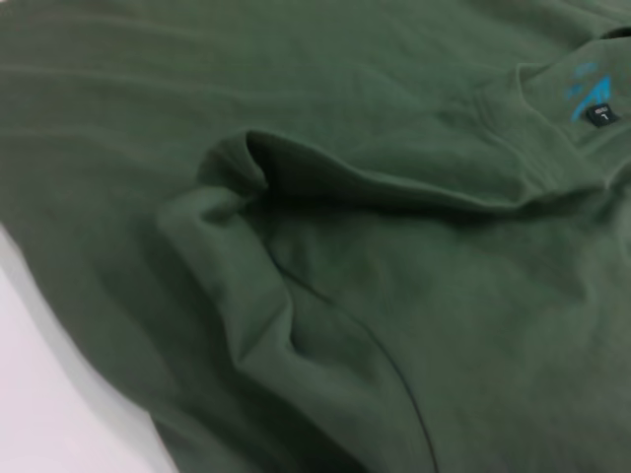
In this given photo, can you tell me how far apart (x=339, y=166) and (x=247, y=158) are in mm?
37

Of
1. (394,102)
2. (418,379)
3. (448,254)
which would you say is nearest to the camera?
(418,379)

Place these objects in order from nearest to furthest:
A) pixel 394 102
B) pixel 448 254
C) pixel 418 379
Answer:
1. pixel 418 379
2. pixel 448 254
3. pixel 394 102

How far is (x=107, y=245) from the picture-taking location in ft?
0.866

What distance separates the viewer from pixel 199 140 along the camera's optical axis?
0.309 meters

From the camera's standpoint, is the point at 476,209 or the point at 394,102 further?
the point at 394,102

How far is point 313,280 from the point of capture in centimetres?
25.6

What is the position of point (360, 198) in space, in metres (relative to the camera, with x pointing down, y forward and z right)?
(-0.019, 0.270, 0.023)

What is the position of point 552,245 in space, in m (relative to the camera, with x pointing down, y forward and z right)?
(0.002, 0.276, 0.111)

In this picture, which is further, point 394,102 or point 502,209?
point 394,102

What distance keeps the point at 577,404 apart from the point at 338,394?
9.1cm

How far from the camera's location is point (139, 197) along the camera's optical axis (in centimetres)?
28.2

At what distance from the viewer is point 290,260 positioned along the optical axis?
0.263 meters

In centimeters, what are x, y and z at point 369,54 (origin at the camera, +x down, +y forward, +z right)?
(-11.2, 36.3, 3.6)

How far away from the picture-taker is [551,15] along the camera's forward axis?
1.302ft

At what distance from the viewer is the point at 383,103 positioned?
0.335 metres

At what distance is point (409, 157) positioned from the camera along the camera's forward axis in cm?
29.3

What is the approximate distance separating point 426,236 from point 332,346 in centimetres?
7.2

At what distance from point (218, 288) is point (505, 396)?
0.117 metres

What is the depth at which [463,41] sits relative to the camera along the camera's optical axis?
1.234 ft

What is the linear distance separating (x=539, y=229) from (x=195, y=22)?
23.7cm

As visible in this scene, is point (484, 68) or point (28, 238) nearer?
point (28, 238)

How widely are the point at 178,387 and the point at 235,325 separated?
0.100 feet
